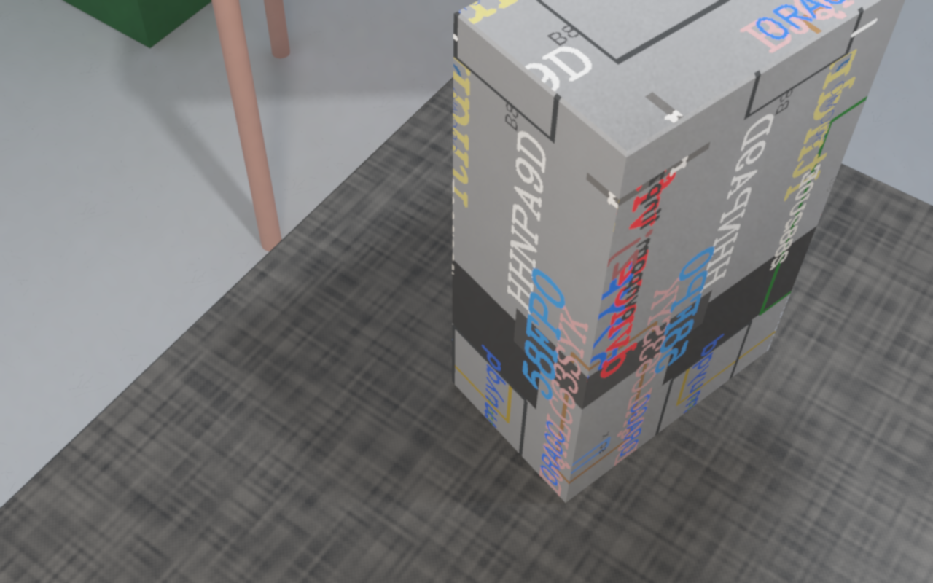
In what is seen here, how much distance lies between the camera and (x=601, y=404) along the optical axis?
0.356 m

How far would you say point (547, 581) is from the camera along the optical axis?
38.0 centimetres

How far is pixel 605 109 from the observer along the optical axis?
26.9cm

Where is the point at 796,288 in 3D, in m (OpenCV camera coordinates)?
(0.129, -0.001, 0.454)

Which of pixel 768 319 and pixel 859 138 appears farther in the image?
pixel 859 138

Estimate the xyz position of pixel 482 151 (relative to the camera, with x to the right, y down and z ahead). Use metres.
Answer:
(0.004, -0.038, 0.315)

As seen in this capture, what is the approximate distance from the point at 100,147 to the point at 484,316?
141.2cm

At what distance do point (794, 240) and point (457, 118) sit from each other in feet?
0.409

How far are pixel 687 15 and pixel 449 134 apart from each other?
0.727 ft

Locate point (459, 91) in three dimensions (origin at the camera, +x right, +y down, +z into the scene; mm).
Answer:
(-2, -53, 308)

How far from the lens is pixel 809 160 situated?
1.101ft

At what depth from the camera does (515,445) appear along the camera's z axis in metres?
0.407

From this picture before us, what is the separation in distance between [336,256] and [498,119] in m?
0.175

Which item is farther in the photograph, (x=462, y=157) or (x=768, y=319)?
(x=768, y=319)

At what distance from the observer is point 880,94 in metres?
1.750

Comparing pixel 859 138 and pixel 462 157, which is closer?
pixel 462 157

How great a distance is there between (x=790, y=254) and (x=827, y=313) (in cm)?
7.8

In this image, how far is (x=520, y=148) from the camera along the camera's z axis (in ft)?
0.975

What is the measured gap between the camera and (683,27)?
0.287 meters

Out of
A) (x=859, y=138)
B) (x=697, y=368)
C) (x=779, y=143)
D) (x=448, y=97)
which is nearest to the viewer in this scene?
(x=779, y=143)

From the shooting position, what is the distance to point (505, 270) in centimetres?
34.1

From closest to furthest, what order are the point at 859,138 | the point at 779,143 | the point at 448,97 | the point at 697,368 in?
the point at 779,143, the point at 697,368, the point at 448,97, the point at 859,138

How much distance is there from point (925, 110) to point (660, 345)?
153.5 cm
